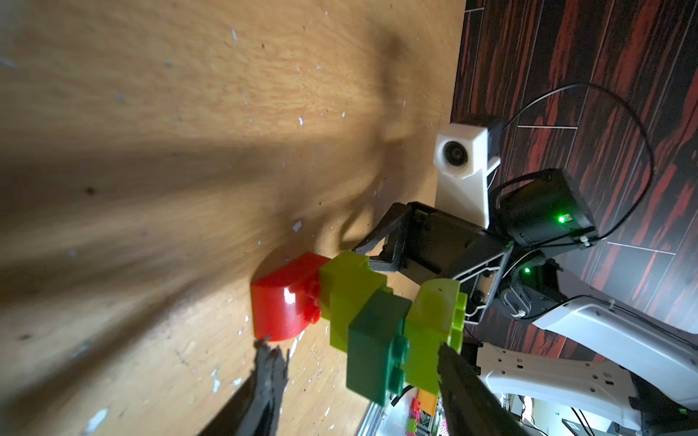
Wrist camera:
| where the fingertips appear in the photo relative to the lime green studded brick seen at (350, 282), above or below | below |
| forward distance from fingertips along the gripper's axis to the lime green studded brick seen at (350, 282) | 46mm |
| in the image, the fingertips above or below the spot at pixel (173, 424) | above |
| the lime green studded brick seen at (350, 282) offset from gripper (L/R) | left 4mm |
